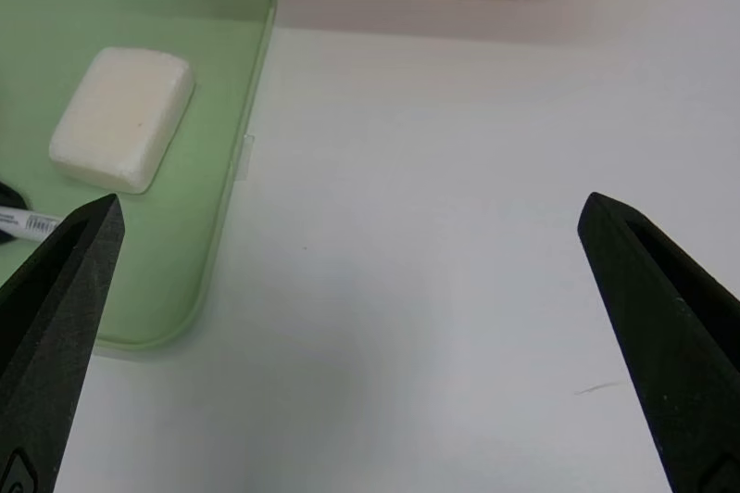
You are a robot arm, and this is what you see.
Operator: Compared with the green tray at (6,16), is the white sponge-like block at (130,99) further right or left in the photo?
A: left
B: right
Robot: B: right
Operator: Is the white sponge-like block at (130,99) wider than 3 centimetres across?
A: No
B: Yes
Robot: B: Yes
Operator: For moving the green tray at (6,16) to the white sponge-like block at (130,99), state the direction in the image: up or down.
A: up
B: down
Robot: B: down
